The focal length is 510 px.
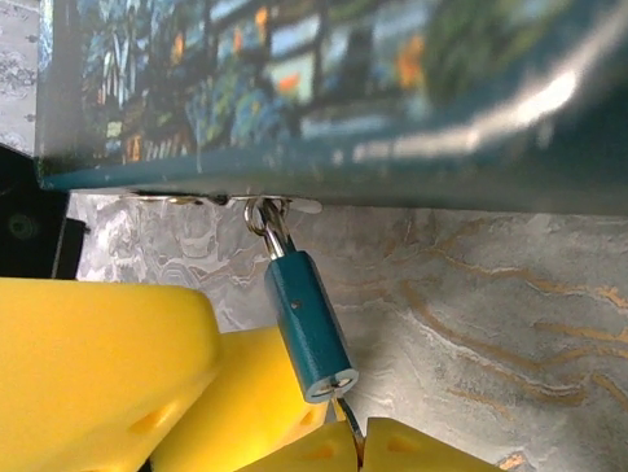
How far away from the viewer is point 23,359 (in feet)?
0.230

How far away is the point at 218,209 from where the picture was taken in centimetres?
22.9

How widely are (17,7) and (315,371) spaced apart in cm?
85.0

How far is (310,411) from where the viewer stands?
0.358 feet

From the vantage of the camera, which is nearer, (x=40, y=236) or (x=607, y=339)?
(x=607, y=339)

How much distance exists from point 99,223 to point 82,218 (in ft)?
0.221

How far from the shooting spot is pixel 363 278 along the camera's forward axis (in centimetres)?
14.5

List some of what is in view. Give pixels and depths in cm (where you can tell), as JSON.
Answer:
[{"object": "key", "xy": [350, 415]}, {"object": "padlock", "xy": [310, 328], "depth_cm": 9.0}]

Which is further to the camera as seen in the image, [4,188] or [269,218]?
[4,188]

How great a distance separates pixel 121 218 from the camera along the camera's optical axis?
360mm

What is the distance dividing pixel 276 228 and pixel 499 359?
0.182 feet

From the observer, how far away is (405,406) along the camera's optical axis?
128 millimetres

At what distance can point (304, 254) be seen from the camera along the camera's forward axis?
0.319 feet

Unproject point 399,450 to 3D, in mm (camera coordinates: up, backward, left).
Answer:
(-34, -78, -14)

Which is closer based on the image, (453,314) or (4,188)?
(453,314)

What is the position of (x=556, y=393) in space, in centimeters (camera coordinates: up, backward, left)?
(-3.1, -9.4, -4.8)

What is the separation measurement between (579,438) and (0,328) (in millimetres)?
98

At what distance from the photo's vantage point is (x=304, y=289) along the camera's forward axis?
94mm
